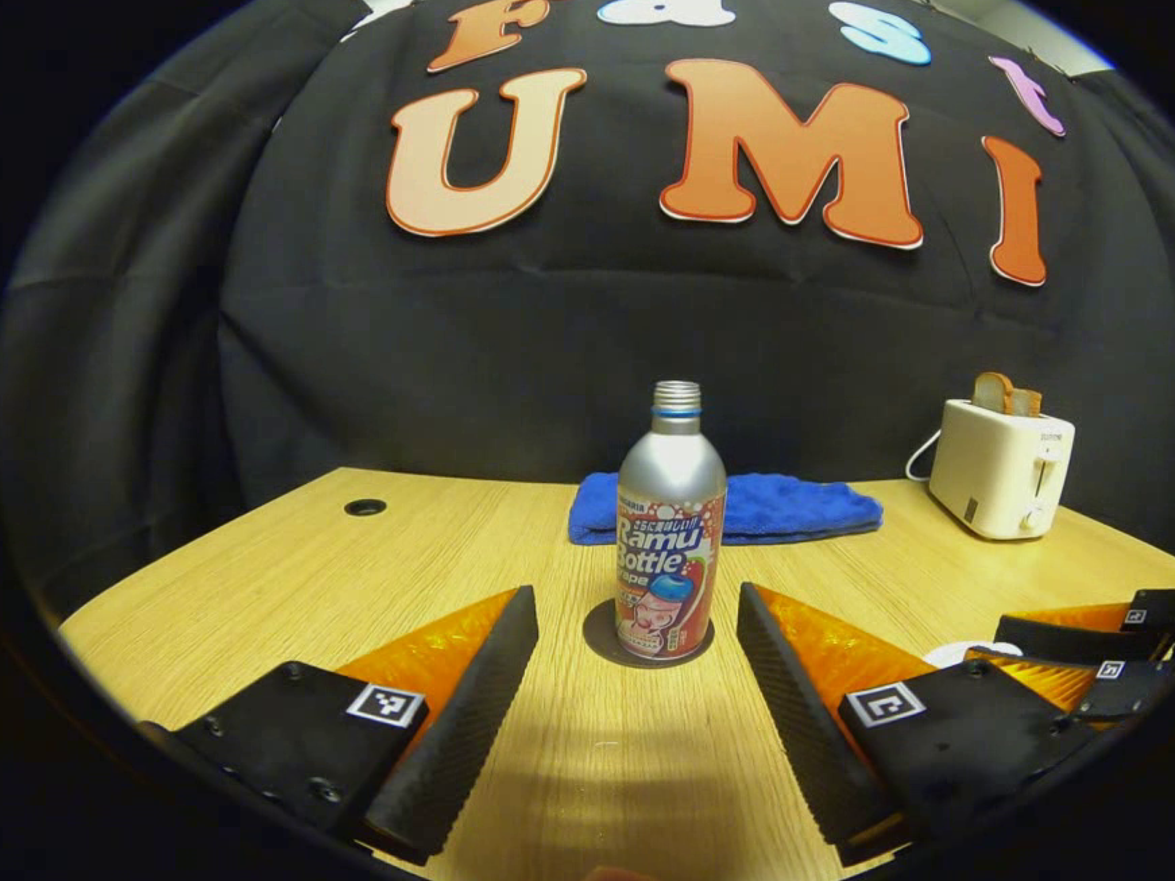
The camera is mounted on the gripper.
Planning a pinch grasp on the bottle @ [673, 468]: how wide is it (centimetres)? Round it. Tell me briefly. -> 5 cm or so.
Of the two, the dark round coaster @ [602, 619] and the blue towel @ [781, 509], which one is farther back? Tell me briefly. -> the blue towel
